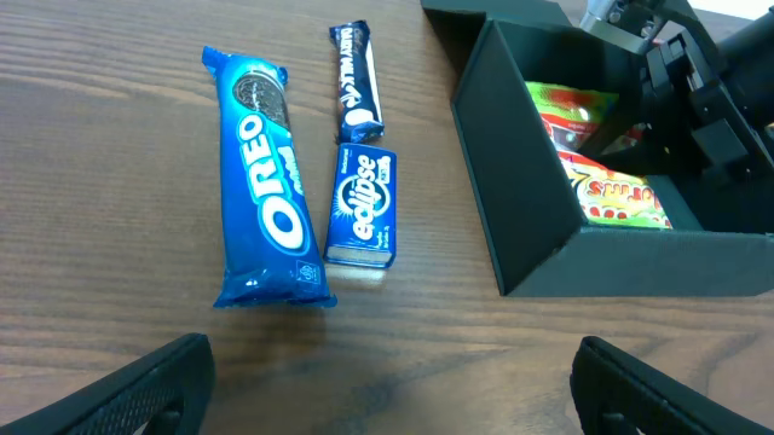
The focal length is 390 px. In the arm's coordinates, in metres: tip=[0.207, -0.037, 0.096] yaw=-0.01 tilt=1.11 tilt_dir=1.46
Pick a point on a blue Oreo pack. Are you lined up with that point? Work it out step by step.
Blue Oreo pack: pixel (275, 271)
Spot straight below the gripper: (335, 428)
Offset right in the picture ~ -0.038 m
Offset up in the picture ~ 0.059 m
Picture right, in the arm's axes = (cos(yaw), sin(yaw)) = (cos(-0.01), sin(-0.01)) = (1.000, -0.010)
Picture up, in the arm's axes = (-sin(yaw), cos(yaw)) = (0.010, 1.000)
Move = offset right * picture right + offset up * picture up = -0.038 * (1.000, -0.010) + 0.059 * (0.010, 1.000) = (-0.037, 0.059) m
Target = tip + move = (0.207, -0.037) + (-0.037, 0.059) = (0.170, 0.022) m
Distance to move = sqrt((-0.037)**2 + 0.059**2) = 0.070 m
Lined up (within 0.02 m)? 0.070 >= 0.02, so no
